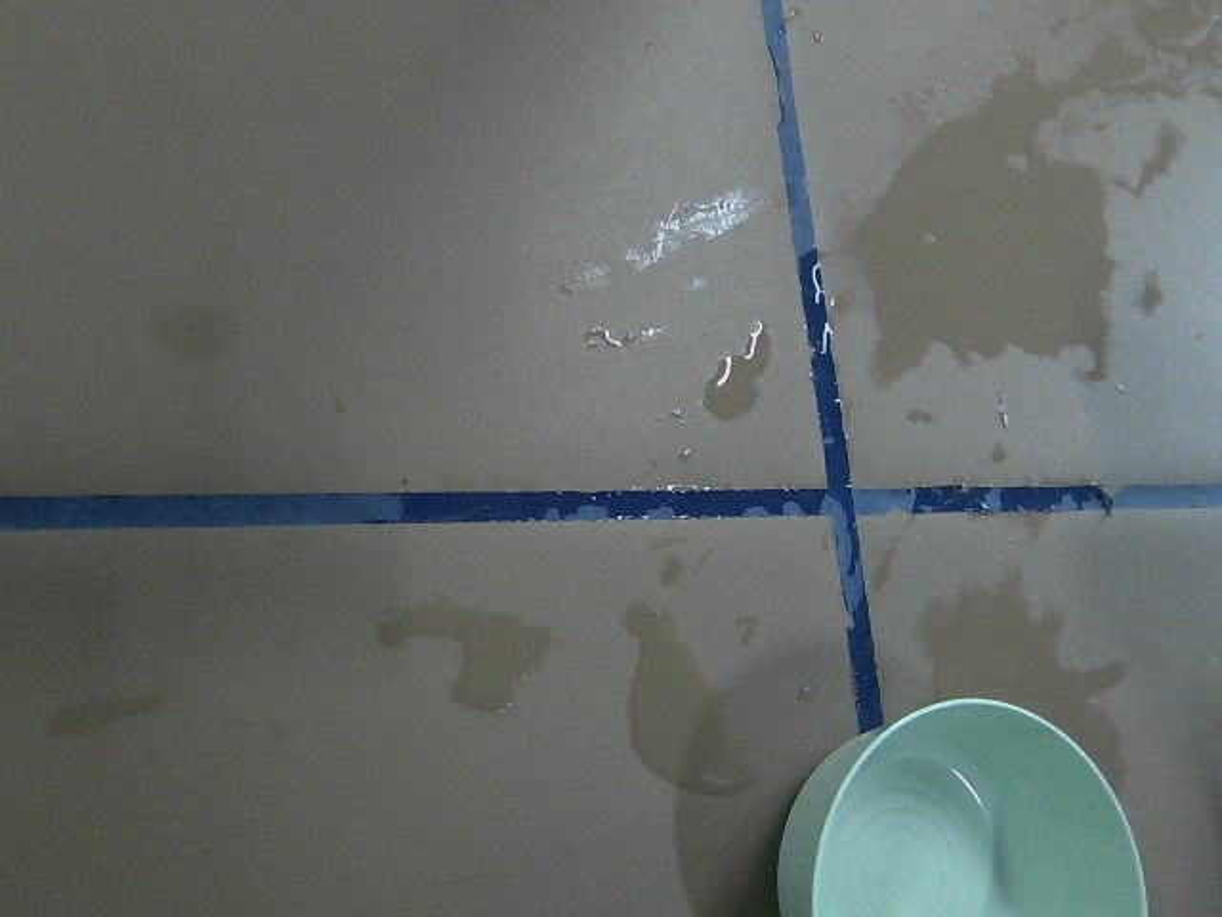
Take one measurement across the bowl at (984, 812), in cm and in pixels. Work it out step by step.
Real span ≈ 10.7 cm
Opposite edges: (795, 808), (1121, 808)
Apparent span = 1121 - 795 = 326 px
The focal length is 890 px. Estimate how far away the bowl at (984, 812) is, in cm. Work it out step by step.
Depth = focal length * real span / apparent span = 890 * 10.7 / 326 = 29.2 cm
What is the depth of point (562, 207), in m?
0.323
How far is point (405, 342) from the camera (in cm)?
29.5
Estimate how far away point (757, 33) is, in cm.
36.8
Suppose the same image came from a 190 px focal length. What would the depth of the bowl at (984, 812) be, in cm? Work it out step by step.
Depth = focal length * real span / apparent span = 190 * 10.7 / 326 = 6.2 cm
